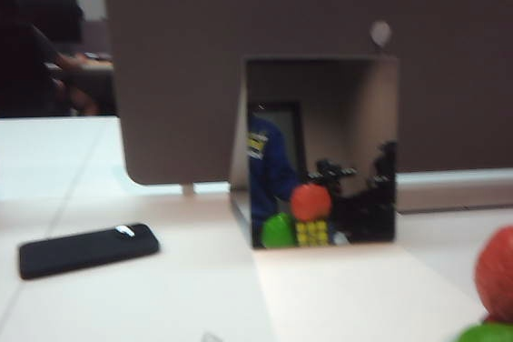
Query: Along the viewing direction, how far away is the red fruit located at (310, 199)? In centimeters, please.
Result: 53.2 centimeters
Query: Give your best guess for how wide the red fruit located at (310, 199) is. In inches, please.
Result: 2.1 inches
